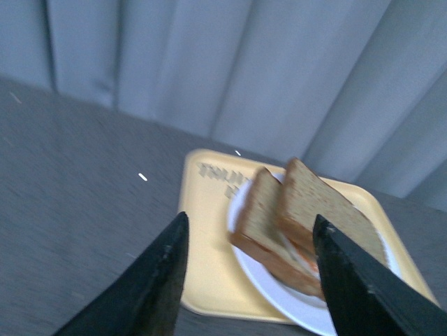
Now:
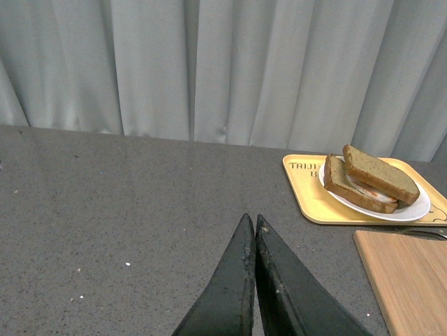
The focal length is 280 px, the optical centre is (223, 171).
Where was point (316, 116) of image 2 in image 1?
[260, 96]
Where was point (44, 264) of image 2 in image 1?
out of view
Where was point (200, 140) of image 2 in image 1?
[67, 91]
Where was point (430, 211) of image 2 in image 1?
hidden
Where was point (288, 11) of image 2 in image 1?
out of view
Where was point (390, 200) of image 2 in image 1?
hidden
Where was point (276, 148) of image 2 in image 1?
[191, 133]
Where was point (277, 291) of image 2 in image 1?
on the gripper
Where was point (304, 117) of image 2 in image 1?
[242, 93]
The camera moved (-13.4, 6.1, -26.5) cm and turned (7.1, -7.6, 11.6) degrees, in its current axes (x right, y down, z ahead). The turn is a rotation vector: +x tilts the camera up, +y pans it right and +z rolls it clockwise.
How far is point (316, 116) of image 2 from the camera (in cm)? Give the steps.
Same point in image 1: (260, 96)
Lens distortion: small
Corrected for the turn = (260, 96) rotated by (-7.1, 7.6, -11.6) degrees = (284, 121)
Shift in x = 284 - 316 = -32 px
Pixels from centre = 284 - 223 = 61 px
Depth = (focal length * move right - pixels from centre * move ahead) / shift = (280 * (-13.4) - 61 * (-26.5)) / (-32) = (-3752 - (-1616.5)) / (-32) = -2135.5 / (-32) = 66.7 cm
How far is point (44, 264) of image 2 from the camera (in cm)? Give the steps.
Same point in image 1: out of view, so can't triangulate
Depth by eye ≈ 38.8 cm
